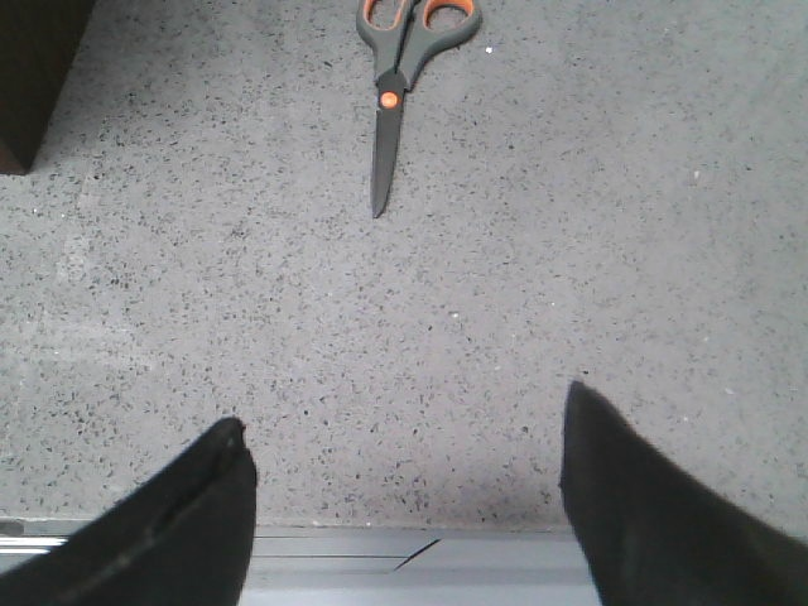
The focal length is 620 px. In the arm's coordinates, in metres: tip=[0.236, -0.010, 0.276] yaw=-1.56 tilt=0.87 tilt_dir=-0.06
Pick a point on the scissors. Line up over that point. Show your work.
Scissors: at (398, 90)
Spot straight below the gripper: (384, 559)
Error right in the picture ≈ 0.007 m
Error up in the picture ≈ 0.258 m
Picture right, in the arm's axes = (cos(yaw), sin(yaw)) = (cos(-1.56), sin(-1.56)) = (0.011, -1.000)
Picture up, in the arm's axes = (-sin(yaw), cos(yaw)) = (1.000, 0.011)
Move = error right × picture right + error up × picture up = 0.007 × (0.011, -1.000) + 0.258 × (1.000, 0.011) = (0.258, -0.004) m
Goal = tip + move = (0.236, -0.010) + (0.258, -0.004) = (0.494, -0.014) m
Length of the move = √(0.258² + (-0.004)²) = 0.258 m
Lined up already (within 0.02 m)? 0.258 ≥ 0.02, so no
